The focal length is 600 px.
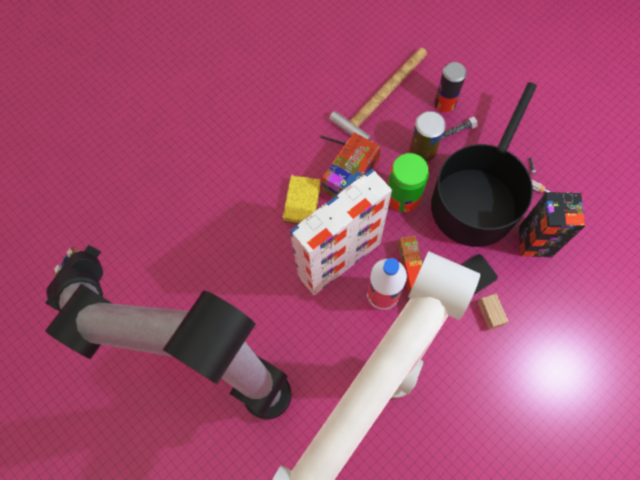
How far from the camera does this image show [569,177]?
1400 mm

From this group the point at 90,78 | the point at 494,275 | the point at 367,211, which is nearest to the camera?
the point at 367,211

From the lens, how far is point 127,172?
1428 millimetres

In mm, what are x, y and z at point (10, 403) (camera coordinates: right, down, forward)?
(-642, 339, 1246)

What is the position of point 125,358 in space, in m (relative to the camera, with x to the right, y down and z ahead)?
(-0.413, 0.251, 1.274)

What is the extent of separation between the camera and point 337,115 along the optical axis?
1440 mm

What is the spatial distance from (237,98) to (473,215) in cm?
64.1

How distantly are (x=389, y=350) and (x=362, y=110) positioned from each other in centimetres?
77.6

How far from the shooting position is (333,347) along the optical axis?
1.27m

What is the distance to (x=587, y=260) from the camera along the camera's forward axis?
1.33 m

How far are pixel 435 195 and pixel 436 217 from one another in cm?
5.9

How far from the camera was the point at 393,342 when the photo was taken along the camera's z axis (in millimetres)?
824

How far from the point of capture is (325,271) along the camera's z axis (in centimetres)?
121.7

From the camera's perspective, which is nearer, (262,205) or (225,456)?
(225,456)

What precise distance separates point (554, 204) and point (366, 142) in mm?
427

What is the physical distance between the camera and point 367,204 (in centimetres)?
107.3

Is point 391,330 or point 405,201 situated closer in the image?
point 391,330
